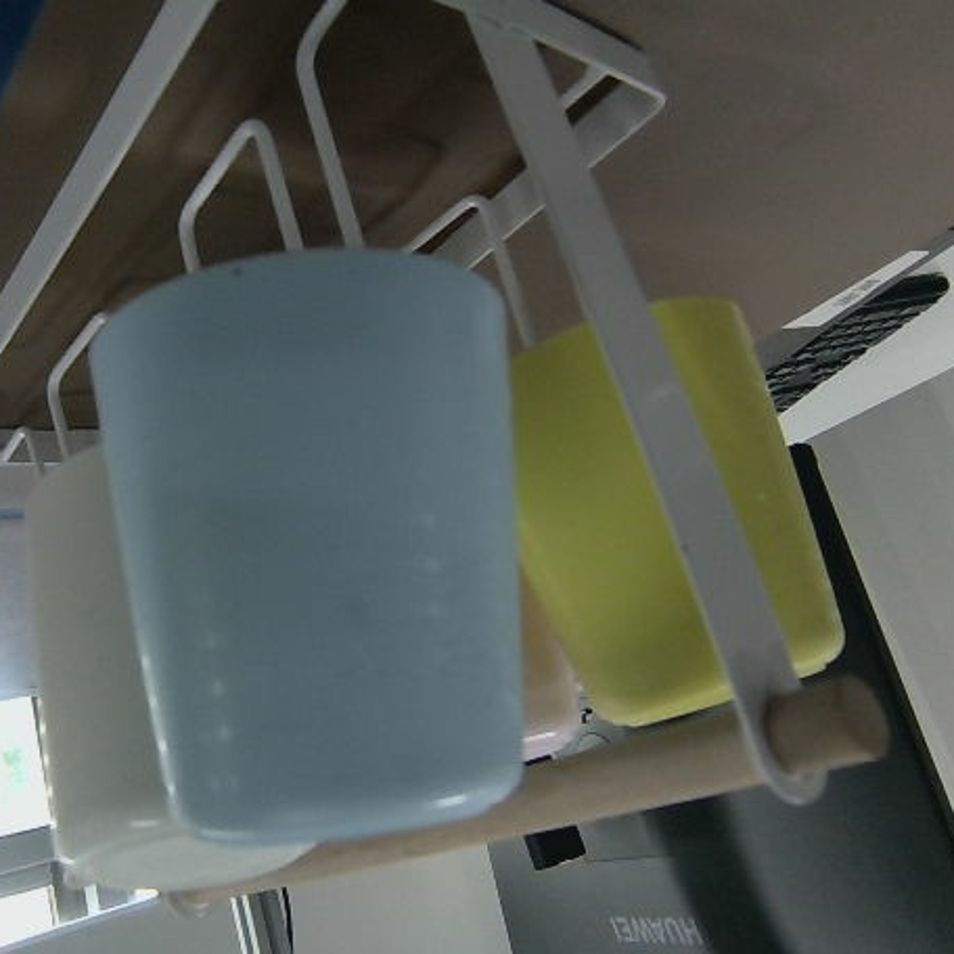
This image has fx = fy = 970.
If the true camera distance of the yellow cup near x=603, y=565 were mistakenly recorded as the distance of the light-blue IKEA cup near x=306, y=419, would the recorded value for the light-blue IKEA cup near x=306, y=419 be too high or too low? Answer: too high
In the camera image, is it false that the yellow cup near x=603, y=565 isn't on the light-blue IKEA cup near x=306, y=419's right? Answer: yes
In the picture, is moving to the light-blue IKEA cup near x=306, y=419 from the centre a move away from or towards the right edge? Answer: away from
